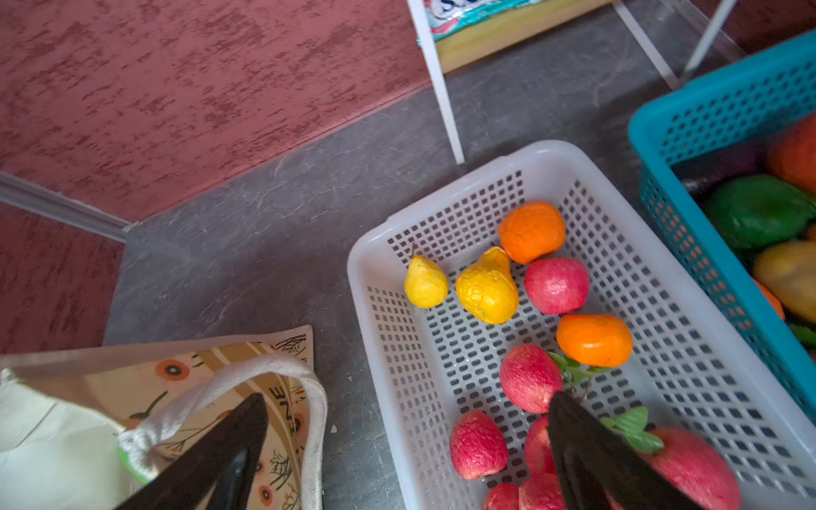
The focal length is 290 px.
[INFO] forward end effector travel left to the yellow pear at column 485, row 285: 18.6 cm
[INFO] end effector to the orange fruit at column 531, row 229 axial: 21.4 cm
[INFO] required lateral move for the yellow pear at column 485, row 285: right
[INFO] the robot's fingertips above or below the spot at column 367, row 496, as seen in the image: above
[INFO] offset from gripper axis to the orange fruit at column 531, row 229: 13.8 cm to the right / 3.2 cm down
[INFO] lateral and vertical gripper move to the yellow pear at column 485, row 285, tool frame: 8.9 cm to the right / 7.9 cm down
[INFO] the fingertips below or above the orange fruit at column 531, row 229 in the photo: below
